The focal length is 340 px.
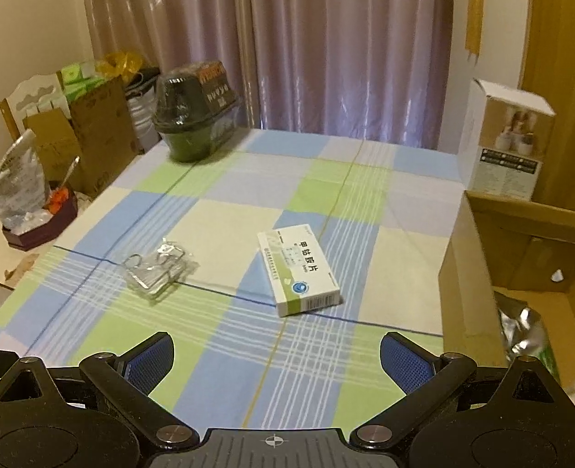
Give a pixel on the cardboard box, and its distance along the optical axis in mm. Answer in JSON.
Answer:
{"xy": [465, 285], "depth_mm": 279}

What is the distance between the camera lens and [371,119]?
1.48 meters

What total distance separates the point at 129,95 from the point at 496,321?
155.4cm

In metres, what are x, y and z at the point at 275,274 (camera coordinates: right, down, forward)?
(-0.013, 0.045, 0.380)

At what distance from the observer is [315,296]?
35.7 centimetres

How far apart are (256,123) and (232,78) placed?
0.25m

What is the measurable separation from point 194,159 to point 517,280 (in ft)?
1.92

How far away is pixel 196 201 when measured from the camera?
54.2cm

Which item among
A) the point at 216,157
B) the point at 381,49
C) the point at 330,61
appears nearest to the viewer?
the point at 216,157

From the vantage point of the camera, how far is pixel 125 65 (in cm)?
132.6

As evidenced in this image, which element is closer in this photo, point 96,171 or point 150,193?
point 150,193

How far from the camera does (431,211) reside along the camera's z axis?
50.2cm

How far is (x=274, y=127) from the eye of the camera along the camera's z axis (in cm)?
159.8

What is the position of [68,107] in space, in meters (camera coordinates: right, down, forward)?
(-0.742, -0.447, 0.945)

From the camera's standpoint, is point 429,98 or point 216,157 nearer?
point 216,157

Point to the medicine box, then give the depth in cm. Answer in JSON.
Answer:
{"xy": [297, 274], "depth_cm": 37.9}

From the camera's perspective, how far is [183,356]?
0.33m

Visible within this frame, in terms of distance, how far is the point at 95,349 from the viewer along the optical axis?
32.8 cm

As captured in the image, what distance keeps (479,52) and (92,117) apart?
1303 mm
